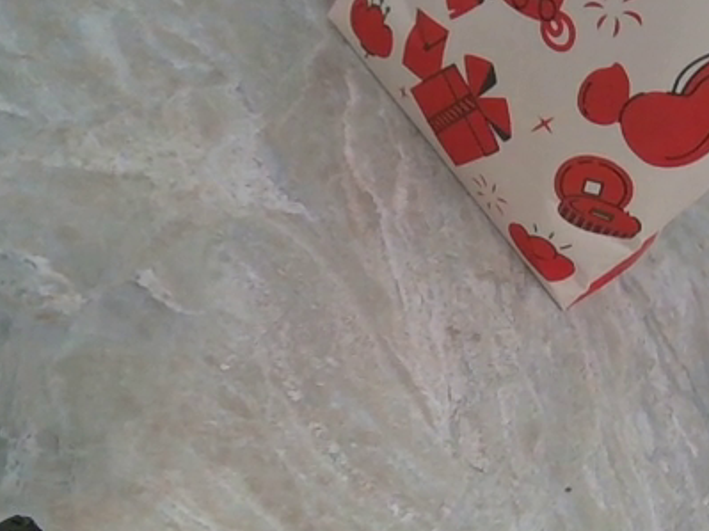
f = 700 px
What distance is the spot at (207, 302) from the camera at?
27.2 centimetres.
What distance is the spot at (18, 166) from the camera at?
26.4 centimetres.
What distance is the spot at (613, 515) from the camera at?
31.7 centimetres.
